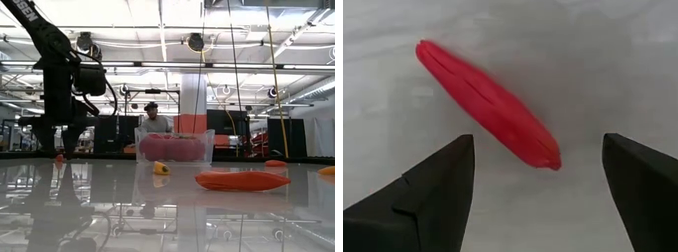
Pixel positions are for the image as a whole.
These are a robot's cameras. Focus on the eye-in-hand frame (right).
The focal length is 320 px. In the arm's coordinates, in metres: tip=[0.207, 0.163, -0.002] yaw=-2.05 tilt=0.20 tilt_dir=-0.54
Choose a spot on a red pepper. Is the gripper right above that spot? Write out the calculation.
Red pepper: pixel (484, 103)
Going straight down, the gripper lands at: (536, 152)
Gap right in the picture ~ -0.017 m
Gap up in the picture ~ 0.017 m
Picture right, in the arm's axes = (cos(yaw), sin(yaw)) = (cos(-2.05), sin(-2.05)) = (-0.461, -0.887)
Picture up, in the arm's axes = (-sin(yaw), cos(yaw)) = (0.887, -0.461)
Move = gap right * picture right + gap up * picture up = -0.017 * (-0.461, -0.887) + 0.017 * (0.887, -0.461) = (0.023, 0.007) m
Target = tip + move = (0.207, 0.163) + (0.023, 0.007) = (0.230, 0.170) m
Distance to move = sqrt(0.023**2 + 0.007**2) = 0.024 m
Lined up (within 0.02 m)? 0.024 >= 0.02, so no
